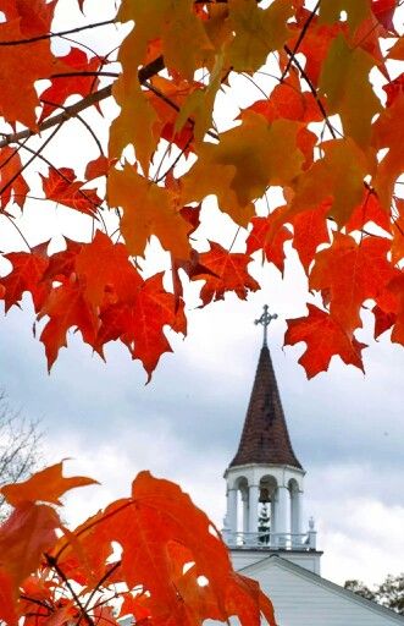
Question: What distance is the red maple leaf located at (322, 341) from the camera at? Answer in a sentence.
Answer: I'd estimate 1.39 metres.

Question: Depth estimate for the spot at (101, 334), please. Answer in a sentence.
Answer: I'd estimate 1.36 metres.

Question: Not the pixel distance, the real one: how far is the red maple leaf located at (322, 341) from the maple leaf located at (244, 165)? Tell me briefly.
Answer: Looks like 0.22 metres.

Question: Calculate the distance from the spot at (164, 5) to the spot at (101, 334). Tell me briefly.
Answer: 0.33 metres or so.

